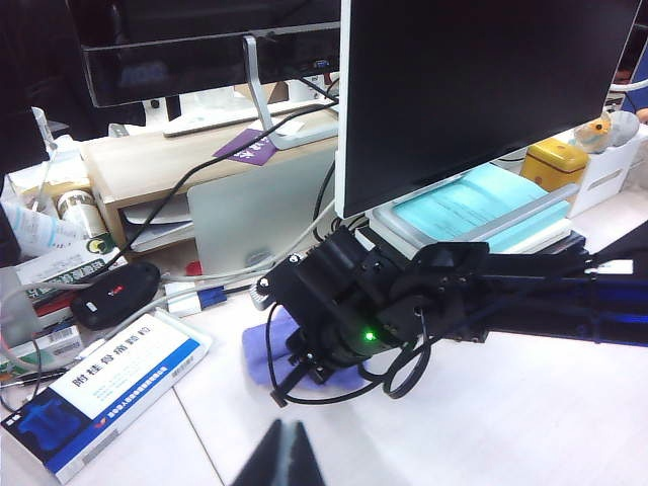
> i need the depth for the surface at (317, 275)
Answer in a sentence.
Along the camera's viewing axis, the surface at (317, 275) is 37.9 cm out.
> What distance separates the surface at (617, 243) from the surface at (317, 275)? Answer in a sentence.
A string stretched from the surface at (617, 243) to the surface at (317, 275) would measure 62.5 cm.
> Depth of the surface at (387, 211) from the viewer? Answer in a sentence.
By my estimate, the surface at (387, 211) is 65.7 cm from the camera.
